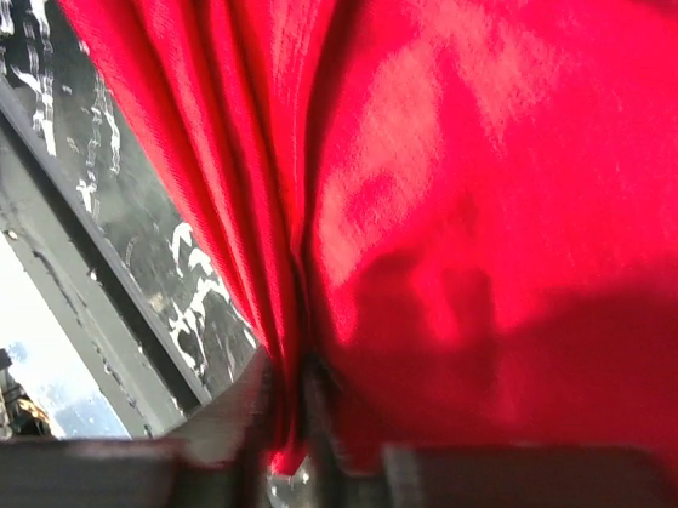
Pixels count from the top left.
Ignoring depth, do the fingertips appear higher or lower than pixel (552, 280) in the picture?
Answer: lower
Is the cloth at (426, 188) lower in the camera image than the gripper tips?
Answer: no
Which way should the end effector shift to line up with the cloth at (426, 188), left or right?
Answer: right
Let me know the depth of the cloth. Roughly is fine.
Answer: 9 centimeters
